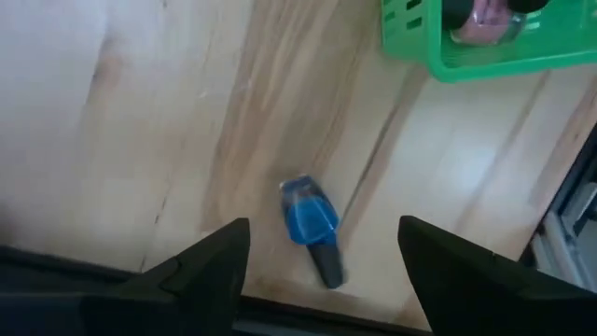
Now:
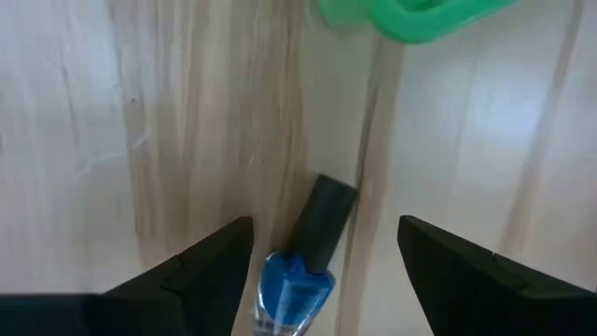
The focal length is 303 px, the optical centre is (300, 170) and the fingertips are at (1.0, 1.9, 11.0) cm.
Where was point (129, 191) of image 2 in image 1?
[222, 118]
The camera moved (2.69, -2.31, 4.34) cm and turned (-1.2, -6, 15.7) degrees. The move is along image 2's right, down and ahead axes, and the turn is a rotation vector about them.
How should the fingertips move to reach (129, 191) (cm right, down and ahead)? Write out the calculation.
Same point in image 1: (222, 118)
Lens distortion: small
Without the rotation = (222, 118) rotated by (1.2, 6, -15.7) degrees = (243, 131)
Parallax in x = 243 - 129 = 114 px
Pixels from centre = 243 - 300 = -57 px
Depth = (focal length · move right - pixels from centre · move ahead) / parallax = (303 · 2.69 - (-57) · 4.34) / 114 = (815.07 - (-247.38)) / 114 = 1062.45 / 114 = 9.3 cm
Right of the camera = (x - centre x) · depth / focal length = (129 - 300) · 9.3 / 303 = -5.2 cm
Down from the camera = (y - centre y) · depth / focal length = (191 - 170) · 9.3 / 303 = 0.6 cm
From the fingertips = (right, down, depth) - fingertips = (-5.2, 0.6, 9.3) - (1.0, 1.9, 11.0) = (-6.2, -1.3, -1.7) cm
Between the fingers? no
